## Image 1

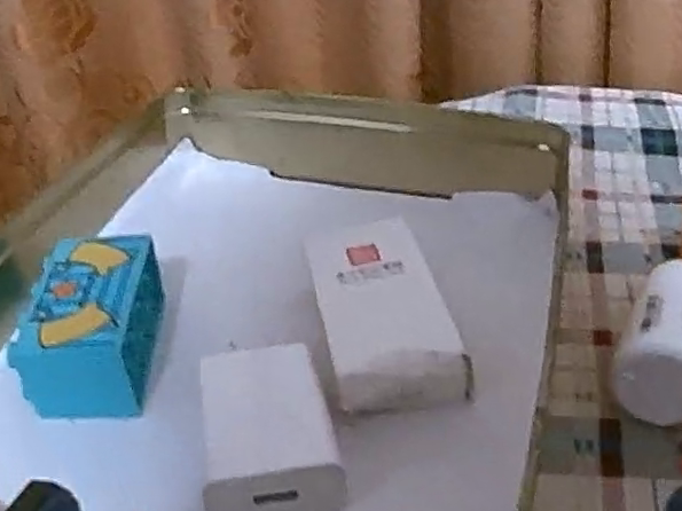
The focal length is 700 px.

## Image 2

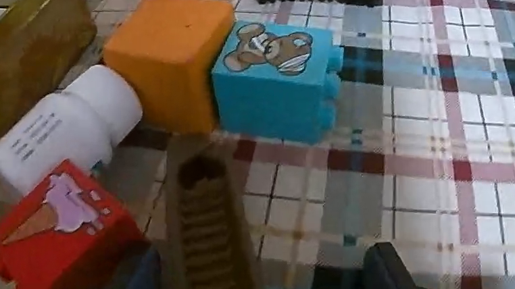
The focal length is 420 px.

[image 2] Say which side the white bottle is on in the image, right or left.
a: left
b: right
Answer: a
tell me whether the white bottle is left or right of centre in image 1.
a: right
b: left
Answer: a
